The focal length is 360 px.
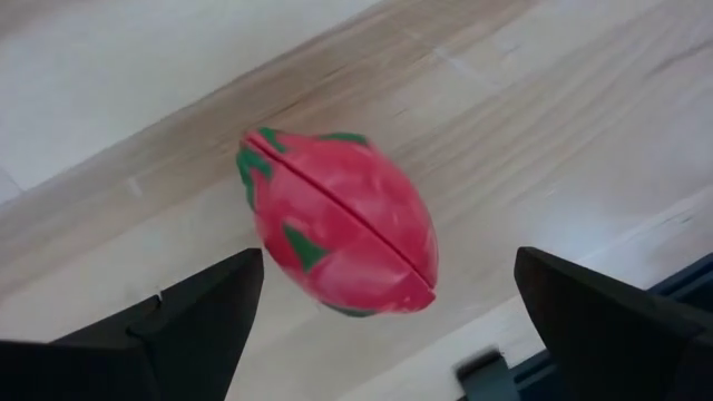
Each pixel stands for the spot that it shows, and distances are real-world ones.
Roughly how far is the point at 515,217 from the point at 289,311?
103 mm

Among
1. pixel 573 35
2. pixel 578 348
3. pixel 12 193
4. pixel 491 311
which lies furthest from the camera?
pixel 491 311

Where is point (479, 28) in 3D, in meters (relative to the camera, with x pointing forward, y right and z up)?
(0.125, 0.042, 0.062)

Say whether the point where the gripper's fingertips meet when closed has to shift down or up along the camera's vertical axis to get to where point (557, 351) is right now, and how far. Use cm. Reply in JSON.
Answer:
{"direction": "down", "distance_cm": 1.7}

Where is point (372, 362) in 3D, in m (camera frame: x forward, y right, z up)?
(0.164, 0.006, -0.072)

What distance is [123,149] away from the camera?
0.113m

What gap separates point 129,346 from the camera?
5.5 centimetres

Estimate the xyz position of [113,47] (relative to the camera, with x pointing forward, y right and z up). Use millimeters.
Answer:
(104, -72, 46)

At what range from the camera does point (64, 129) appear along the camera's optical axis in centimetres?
10.8

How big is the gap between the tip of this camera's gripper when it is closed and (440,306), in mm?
65

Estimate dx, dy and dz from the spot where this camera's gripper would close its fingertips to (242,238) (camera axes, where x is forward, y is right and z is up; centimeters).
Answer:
(2.2, -5.3, 0.6)

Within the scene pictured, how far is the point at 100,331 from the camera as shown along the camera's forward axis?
6.0 cm

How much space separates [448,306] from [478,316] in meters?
0.018

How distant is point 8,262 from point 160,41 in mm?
88

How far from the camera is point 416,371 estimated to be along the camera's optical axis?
0.172 m

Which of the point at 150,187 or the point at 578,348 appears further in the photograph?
the point at 150,187

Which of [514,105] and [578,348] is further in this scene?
[514,105]

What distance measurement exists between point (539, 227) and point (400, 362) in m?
0.088

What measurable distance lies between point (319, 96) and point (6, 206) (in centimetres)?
10.4

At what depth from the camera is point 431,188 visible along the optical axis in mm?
142

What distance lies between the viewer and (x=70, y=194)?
11.4 centimetres

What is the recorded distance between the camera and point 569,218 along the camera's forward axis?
0.162 meters

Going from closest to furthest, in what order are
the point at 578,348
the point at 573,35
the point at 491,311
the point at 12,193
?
the point at 578,348, the point at 12,193, the point at 573,35, the point at 491,311

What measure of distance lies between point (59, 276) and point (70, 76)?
6.7 cm

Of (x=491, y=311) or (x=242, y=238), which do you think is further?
(x=491, y=311)

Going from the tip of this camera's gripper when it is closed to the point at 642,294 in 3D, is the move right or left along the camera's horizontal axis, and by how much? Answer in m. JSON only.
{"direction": "right", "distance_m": 0.048}

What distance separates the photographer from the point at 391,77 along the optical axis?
4.89 inches
